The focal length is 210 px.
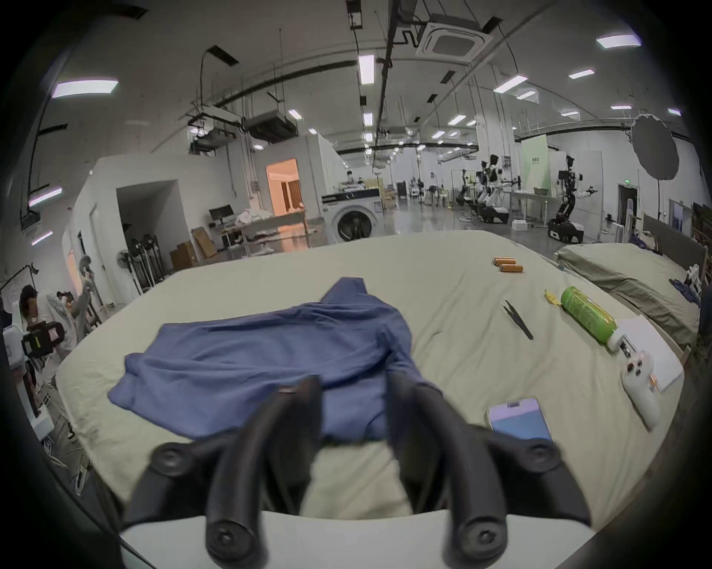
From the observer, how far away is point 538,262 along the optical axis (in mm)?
543

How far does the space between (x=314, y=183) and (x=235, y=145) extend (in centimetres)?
304.7

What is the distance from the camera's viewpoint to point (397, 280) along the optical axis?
21.95 inches

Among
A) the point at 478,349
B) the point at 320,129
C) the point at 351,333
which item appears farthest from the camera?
the point at 320,129

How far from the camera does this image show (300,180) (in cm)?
635.2

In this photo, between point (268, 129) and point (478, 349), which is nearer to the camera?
point (478, 349)

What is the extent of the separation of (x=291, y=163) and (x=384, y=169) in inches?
142.62

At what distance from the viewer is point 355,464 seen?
16.9 cm

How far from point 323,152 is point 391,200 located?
310.7 cm

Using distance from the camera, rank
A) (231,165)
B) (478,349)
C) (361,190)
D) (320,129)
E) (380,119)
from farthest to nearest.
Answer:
(320,129) → (380,119) → (231,165) → (361,190) → (478,349)

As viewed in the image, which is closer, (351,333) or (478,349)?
(478,349)

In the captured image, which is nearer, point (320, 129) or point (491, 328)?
point (491, 328)

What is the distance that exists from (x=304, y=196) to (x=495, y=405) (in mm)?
7362

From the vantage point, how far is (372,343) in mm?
323

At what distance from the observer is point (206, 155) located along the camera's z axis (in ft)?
15.420

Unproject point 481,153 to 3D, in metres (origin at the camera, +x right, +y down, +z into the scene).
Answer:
(4.120, -4.343, 5.283)

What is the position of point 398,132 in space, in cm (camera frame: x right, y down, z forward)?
(176.3, -634.4, 715.0)

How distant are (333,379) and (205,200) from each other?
6.862 metres

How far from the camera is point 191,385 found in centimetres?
27.0

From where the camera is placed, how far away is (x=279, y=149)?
19.292 feet

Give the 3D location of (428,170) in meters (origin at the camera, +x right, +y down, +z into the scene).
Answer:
(2.890, -4.547, 7.308)

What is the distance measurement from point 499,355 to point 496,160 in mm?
5151

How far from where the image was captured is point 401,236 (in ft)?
3.304
